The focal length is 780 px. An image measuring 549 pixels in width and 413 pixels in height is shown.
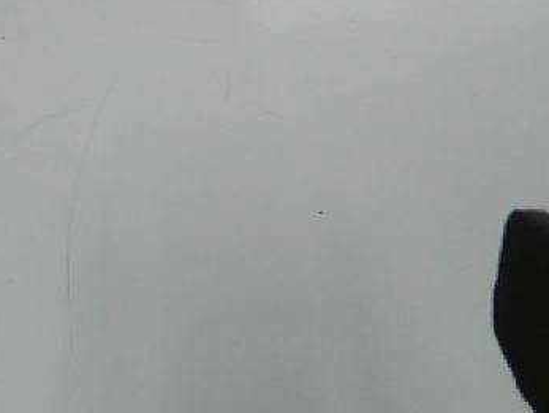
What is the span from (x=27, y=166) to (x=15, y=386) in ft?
0.407

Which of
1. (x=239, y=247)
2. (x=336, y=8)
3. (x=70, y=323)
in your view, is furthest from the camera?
(x=336, y=8)

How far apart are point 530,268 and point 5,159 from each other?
364mm

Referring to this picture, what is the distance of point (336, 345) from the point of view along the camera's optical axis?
0.388 metres

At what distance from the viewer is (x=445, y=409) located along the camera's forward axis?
377 mm

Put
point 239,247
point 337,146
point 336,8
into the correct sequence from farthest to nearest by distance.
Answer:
1. point 336,8
2. point 337,146
3. point 239,247

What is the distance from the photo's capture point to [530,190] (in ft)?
1.468

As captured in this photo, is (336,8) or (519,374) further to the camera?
(336,8)

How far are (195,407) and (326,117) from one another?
18.6 centimetres

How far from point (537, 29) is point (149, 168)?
27.1cm

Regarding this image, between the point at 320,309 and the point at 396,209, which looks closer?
the point at 320,309

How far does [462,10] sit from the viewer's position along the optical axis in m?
0.525

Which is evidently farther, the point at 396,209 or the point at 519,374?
the point at 396,209

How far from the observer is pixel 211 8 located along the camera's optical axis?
0.508m

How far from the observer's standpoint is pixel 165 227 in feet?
1.360

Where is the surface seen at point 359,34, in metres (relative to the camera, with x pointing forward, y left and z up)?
(0.505, -0.056, 0.112)

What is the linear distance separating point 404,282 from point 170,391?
5.07 inches

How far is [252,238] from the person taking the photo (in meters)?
0.416

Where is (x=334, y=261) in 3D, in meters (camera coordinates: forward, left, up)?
(0.413, -0.030, -0.028)

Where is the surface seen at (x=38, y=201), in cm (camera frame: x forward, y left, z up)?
(41.6, 12.7, 0.2)

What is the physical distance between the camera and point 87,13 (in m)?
0.498

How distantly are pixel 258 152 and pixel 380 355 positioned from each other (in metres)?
0.129

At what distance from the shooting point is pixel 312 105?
470mm
